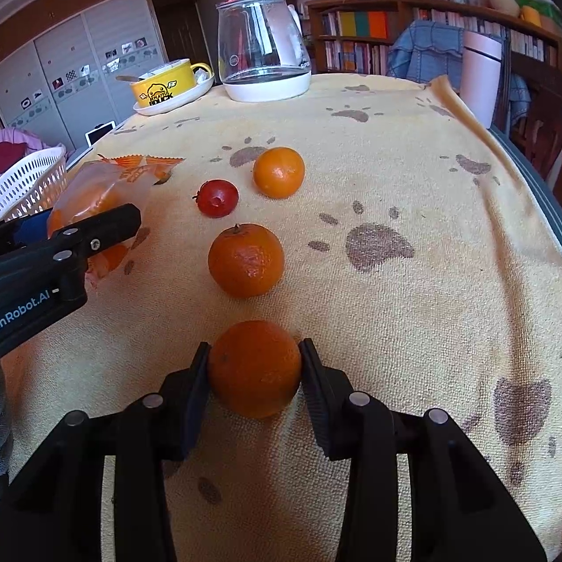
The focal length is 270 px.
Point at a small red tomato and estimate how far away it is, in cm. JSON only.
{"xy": [217, 197], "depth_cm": 18.3}
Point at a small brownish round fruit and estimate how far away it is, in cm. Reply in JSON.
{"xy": [256, 360], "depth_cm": 9.3}
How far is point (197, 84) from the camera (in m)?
0.448
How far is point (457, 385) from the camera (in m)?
0.096
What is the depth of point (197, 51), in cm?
365.9
